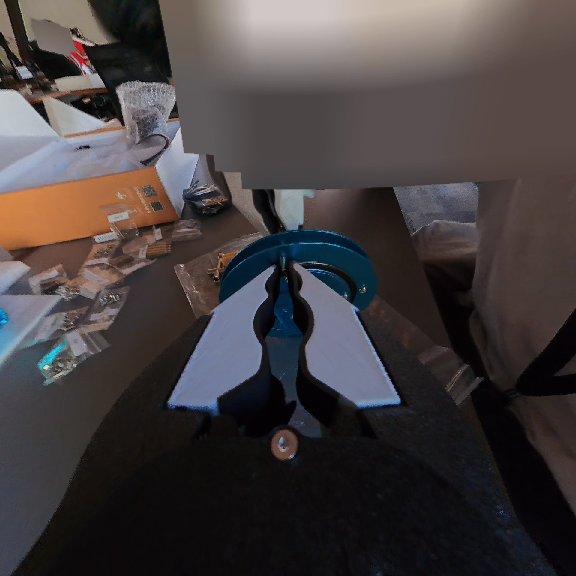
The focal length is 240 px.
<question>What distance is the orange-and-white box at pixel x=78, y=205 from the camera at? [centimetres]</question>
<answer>36.3 centimetres</answer>
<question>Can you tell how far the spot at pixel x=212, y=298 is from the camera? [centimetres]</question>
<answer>28.2 centimetres</answer>
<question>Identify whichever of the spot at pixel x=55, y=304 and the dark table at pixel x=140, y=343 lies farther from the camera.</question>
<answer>the spot at pixel x=55, y=304</answer>
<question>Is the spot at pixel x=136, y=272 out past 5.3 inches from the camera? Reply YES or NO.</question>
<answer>YES</answer>
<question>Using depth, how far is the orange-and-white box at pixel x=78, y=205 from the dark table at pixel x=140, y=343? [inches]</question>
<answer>10.6 inches</answer>
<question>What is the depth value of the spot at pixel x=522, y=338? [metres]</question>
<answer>0.236 metres</answer>
